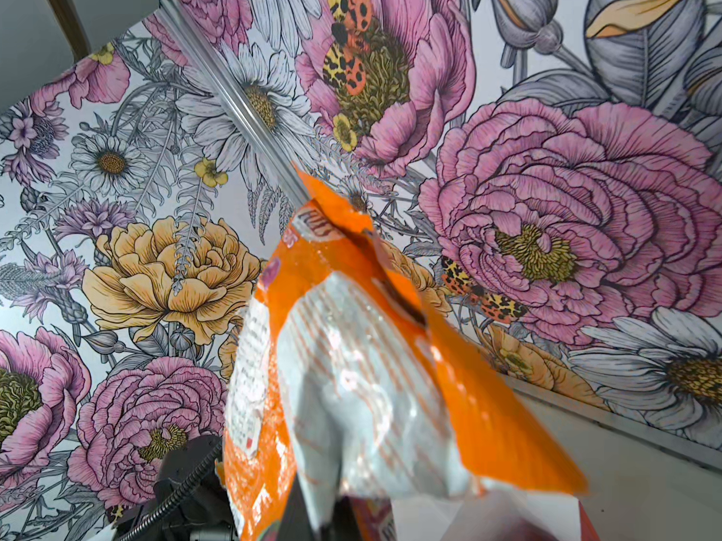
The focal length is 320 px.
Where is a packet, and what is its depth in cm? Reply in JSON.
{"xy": [369, 406], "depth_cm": 7.1}
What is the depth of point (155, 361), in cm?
71.1
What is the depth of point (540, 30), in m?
0.276
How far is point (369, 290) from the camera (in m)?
0.080
